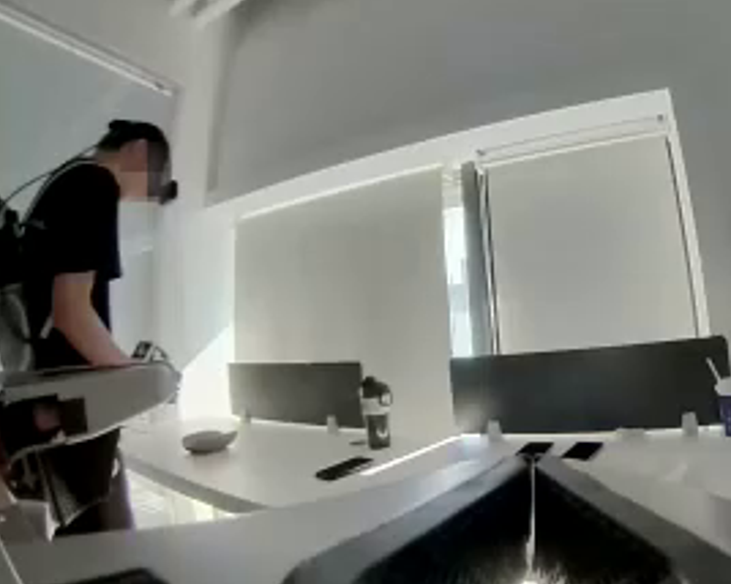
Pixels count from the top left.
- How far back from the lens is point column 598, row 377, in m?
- 0.960 meters.
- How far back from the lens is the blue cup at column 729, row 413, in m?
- 0.677 meters.
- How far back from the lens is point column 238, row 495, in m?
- 0.962 meters.
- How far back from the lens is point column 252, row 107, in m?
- 2.089 meters.
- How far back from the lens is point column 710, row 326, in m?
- 0.830 meters.
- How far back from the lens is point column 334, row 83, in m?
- 1.749 meters.
